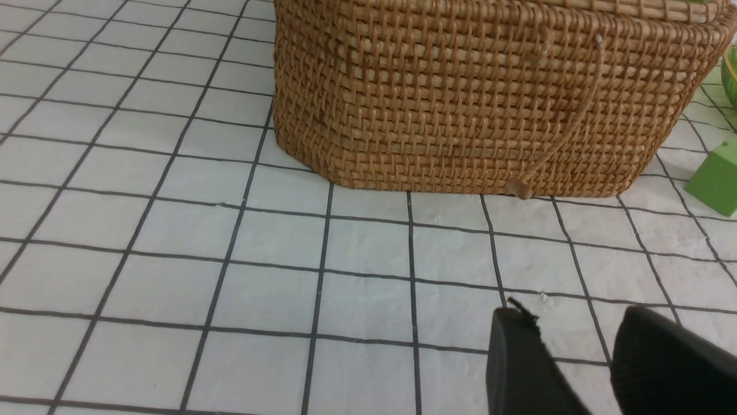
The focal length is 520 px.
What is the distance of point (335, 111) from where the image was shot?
280 millimetres

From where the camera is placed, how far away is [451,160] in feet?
0.993

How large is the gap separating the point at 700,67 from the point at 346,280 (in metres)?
0.222

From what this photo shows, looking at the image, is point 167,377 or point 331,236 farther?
point 331,236

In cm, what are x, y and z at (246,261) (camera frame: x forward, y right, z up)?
(26.1, -6.3, -2.4)

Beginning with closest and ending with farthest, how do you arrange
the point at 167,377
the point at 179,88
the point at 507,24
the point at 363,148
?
the point at 167,377 < the point at 507,24 < the point at 363,148 < the point at 179,88

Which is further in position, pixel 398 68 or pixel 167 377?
pixel 398 68

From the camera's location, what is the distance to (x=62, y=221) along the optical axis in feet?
0.862

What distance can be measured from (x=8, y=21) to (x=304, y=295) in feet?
1.087

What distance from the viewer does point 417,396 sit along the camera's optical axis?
0.223 m

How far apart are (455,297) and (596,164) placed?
0.132m

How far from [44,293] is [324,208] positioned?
0.460ft

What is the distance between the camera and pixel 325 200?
301mm

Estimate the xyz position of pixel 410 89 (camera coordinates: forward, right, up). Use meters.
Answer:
(0.269, 0.020, 0.064)

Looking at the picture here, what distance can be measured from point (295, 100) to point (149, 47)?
0.544 ft

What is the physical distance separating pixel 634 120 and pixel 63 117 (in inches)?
13.35

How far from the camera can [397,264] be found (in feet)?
0.901

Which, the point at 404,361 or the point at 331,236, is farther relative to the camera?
the point at 331,236

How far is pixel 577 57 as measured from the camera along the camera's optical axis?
266 millimetres

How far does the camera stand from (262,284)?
0.253 m

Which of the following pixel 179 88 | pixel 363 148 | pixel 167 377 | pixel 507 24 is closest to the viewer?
pixel 167 377

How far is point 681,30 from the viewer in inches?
10.45

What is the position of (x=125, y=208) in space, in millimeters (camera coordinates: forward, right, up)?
(274, -129, 3)
